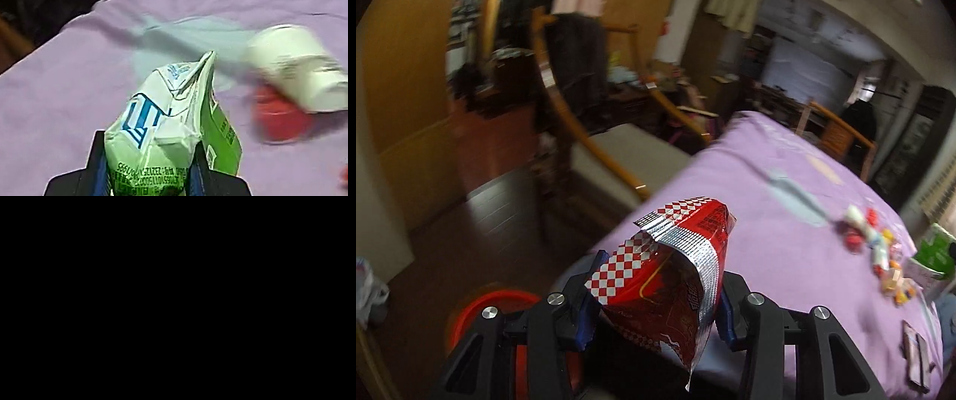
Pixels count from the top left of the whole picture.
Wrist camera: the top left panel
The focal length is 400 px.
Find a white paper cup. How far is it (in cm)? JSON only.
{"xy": [303, 67], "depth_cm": 31.3}
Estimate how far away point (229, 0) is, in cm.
52.9
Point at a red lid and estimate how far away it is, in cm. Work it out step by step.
Pixel: (280, 118)
Endpoints: (262, 136), (290, 99)
Size in the image = √((290 - 262)² + (136 - 99)²) = 46 px
True size ≈ 3.9 cm
Distance from the camera = focal length · true size / size in the image = 400 · 3.9 / 46 = 33.9 cm
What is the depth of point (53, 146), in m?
0.390
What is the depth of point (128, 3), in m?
0.579
